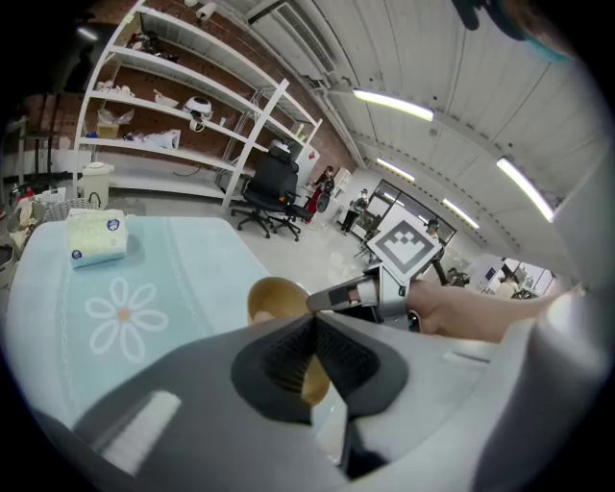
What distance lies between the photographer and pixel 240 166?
175.9cm

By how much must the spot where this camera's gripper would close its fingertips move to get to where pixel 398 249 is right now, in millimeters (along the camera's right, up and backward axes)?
(95, 48, -45)

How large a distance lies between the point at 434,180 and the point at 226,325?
14.781 feet

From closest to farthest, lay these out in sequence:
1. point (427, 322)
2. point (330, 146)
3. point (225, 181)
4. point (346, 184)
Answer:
point (427, 322) < point (225, 181) < point (330, 146) < point (346, 184)

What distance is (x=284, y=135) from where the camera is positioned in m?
2.27

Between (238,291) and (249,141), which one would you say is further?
(249,141)

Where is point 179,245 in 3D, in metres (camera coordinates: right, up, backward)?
(-0.329, -0.002, -0.292)

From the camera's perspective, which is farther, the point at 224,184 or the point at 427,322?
the point at 224,184

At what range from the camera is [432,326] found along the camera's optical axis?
12.6 cm

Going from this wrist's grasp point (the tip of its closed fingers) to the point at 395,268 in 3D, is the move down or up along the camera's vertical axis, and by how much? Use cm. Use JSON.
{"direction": "up", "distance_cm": 2.7}

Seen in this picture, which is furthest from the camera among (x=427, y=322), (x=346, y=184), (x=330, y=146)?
(x=346, y=184)

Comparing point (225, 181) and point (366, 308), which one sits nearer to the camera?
point (366, 308)

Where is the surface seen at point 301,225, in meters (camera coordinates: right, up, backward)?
(-0.187, 0.423, -3.095)

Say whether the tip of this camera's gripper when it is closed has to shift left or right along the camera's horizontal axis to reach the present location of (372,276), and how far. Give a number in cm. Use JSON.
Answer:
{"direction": "right", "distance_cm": 6.9}

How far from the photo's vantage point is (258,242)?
1.71 metres

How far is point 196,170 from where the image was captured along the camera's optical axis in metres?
1.78

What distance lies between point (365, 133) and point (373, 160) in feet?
5.85

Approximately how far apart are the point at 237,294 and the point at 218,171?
102.39 inches

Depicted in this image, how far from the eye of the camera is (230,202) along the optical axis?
2.15 metres

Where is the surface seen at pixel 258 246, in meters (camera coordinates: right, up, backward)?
(-0.601, -0.019, -1.655)

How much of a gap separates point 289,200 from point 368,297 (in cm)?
186.6

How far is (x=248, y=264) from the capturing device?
390 mm

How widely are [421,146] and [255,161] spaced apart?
3.46m

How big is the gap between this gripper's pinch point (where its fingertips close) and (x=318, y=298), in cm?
9.0

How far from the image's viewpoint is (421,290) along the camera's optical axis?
142mm

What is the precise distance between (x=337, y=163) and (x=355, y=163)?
1317 mm

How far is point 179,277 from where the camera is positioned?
0.24 meters
